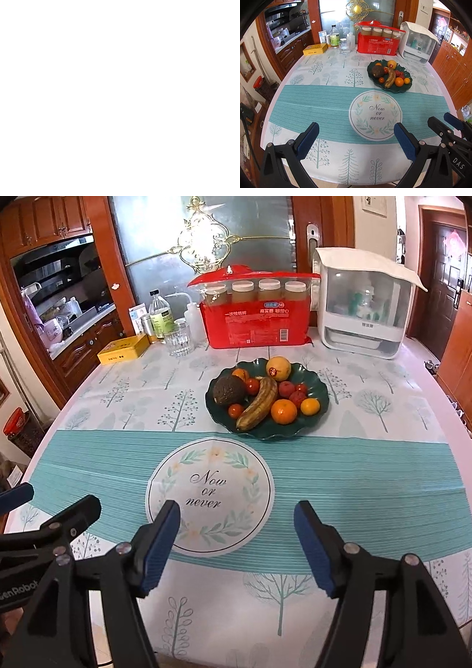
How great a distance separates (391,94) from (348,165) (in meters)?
0.319

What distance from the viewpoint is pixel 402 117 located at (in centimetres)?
30.5

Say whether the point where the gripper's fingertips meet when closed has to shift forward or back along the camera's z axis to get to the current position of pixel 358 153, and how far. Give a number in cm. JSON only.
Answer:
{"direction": "forward", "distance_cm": 10.6}

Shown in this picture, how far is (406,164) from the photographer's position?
7.93 inches

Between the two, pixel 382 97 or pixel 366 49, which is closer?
pixel 382 97

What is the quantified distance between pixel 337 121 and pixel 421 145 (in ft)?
0.890

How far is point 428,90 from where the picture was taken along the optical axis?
1.264 ft

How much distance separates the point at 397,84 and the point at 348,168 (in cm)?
38.2

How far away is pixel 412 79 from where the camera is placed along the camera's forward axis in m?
0.387

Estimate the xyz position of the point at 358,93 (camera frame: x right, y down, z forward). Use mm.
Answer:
(12, -17, 362)

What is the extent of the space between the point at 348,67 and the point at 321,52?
28.9 centimetres

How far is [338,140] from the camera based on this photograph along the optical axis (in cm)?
25.9

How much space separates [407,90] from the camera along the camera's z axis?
0.382m

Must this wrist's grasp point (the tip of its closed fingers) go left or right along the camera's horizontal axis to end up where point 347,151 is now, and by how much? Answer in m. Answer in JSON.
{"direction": "left", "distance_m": 0.024}

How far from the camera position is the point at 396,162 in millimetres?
210

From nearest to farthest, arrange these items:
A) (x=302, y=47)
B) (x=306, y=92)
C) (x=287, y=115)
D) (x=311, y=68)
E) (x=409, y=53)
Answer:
(x=287, y=115) < (x=306, y=92) < (x=311, y=68) < (x=409, y=53) < (x=302, y=47)

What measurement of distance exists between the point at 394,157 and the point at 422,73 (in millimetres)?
558

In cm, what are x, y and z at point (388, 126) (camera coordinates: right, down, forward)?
(11.7, 10.0, 28.5)

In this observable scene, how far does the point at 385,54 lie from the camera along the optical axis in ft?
1.840

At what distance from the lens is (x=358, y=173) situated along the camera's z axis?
198 millimetres

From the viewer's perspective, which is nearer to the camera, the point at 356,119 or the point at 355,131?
the point at 355,131

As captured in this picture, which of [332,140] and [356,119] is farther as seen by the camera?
[356,119]

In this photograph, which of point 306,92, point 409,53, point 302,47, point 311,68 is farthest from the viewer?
point 302,47

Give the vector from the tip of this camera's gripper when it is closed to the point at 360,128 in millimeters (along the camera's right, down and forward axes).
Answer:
(17, 66, 153)

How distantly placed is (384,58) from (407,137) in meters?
0.570

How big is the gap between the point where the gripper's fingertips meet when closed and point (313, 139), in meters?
0.065

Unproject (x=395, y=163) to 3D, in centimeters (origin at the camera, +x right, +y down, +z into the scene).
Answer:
(12.8, 21.1, 21.0)
